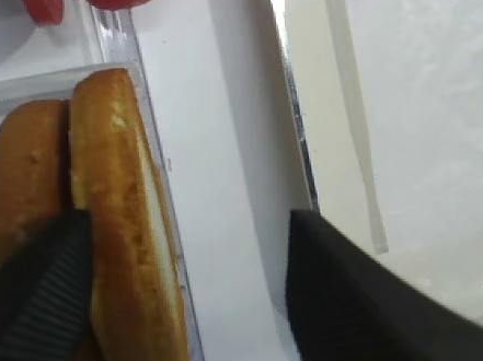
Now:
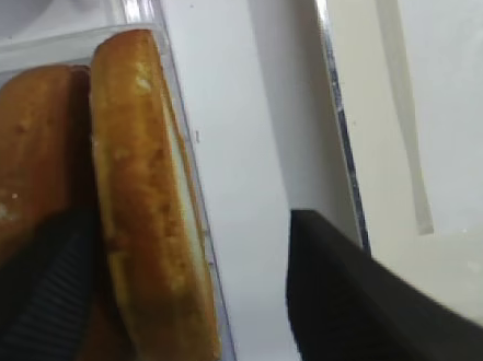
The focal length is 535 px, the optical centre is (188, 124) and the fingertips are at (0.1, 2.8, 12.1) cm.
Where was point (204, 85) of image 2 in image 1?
[176, 116]
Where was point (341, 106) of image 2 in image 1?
[303, 137]
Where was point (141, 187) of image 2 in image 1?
[116, 219]
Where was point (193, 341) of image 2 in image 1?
out of view
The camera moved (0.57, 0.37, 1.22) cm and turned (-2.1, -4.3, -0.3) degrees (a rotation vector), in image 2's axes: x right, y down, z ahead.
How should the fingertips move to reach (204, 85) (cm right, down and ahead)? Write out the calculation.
Same point in image 1: (176, 116)
Lens distortion: small
Without the rotation = (176, 116) rotated by (2.1, 4.3, 0.3) degrees = (216, 96)
Parallax in x = 216 - 204 = 12 px
Pixels from centre = 216 - 188 = 28 px
Depth = (focal length * move right - pixels from centre * move ahead) / parallax = (535 * 0.57 - 28 * 1.22) / 12 = (304.95 - 34.16) / 12 = 270.79 / 12 = 22.6 cm
Right of the camera = (x - centre x) * depth / focal length = (204 - 188) * 22.6 / 535 = 0.7 cm
Down from the camera = (y - centre y) * depth / focal length = (85 - 124) * 22.6 / 535 = -1.6 cm
Offset = (right, down, depth) - fingertips = (0.7, -1.6, 22.6) - (0.1, 2.8, 12.1) = (0.6, -4.4, 10.5) cm
Between the fingers? no
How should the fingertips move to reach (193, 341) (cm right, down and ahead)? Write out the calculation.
Same point in image 1: out of view, so can't triangulate
Depth ~ 11.8 cm
Right of the camera = (x - centre x) * depth / focal length = (193 - 188) * 11.8 / 535 = 0.1 cm
Down from the camera = (y - centre y) * depth / focal length = (341 - 124) * 11.8 / 535 = 4.8 cm
Offset = (right, down, depth) - fingertips = (0.1, 4.8, 11.8) - (0.1, 2.8, 12.1) = (0.0, 2.0, -0.3) cm
Between the fingers? maybe
